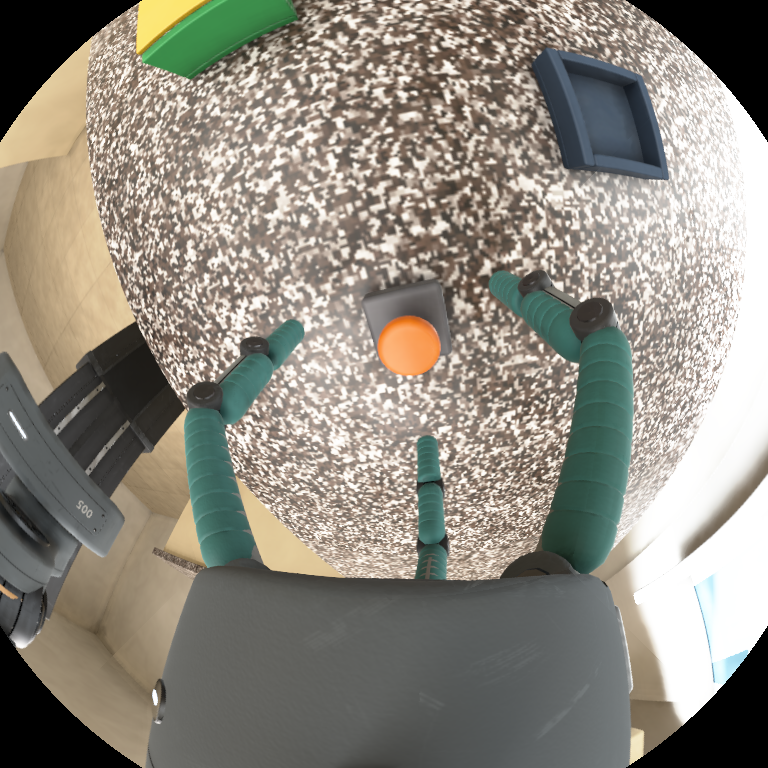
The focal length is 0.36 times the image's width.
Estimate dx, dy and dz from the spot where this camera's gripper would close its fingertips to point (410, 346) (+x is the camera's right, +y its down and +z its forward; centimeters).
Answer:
(0.1, -0.6, -1.5)

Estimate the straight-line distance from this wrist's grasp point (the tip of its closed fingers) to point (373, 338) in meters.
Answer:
0.03

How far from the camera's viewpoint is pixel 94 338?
1.30 meters

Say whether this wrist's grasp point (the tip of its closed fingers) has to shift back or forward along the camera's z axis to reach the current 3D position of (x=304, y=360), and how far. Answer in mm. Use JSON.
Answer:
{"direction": "forward", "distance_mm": 55}

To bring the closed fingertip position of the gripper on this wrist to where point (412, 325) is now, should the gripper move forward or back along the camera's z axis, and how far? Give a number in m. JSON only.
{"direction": "back", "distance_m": 0.022}

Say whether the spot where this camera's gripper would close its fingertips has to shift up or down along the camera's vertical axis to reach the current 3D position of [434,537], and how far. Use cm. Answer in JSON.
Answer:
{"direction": "down", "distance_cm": 10.0}

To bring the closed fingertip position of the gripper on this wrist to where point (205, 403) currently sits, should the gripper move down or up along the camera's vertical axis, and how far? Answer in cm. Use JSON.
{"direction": "down", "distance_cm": 2.2}

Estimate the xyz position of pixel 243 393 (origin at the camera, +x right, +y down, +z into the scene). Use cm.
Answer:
(-5.5, 0.4, 9.7)

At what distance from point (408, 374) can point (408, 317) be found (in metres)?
0.03

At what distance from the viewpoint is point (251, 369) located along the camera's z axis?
10.7 cm

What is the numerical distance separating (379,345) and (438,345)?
0.109 ft

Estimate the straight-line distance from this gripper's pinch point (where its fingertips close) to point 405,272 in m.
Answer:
0.06

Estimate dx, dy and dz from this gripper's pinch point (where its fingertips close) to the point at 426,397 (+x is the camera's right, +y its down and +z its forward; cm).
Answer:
(2.3, 2.7, 6.7)

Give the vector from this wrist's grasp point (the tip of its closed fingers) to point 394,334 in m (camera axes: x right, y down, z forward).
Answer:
(-0.008, -0.012, -0.019)

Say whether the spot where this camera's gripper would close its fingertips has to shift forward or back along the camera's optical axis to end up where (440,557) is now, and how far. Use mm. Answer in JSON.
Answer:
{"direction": "back", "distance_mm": 46}

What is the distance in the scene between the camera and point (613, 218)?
0.13 metres

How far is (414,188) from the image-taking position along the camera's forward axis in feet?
0.47

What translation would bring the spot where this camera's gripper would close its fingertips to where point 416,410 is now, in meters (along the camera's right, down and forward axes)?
(0.015, 0.039, 0.076)

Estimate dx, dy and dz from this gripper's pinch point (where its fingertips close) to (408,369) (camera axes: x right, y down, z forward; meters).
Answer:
(0.000, 0.007, -0.007)

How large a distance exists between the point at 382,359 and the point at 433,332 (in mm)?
33
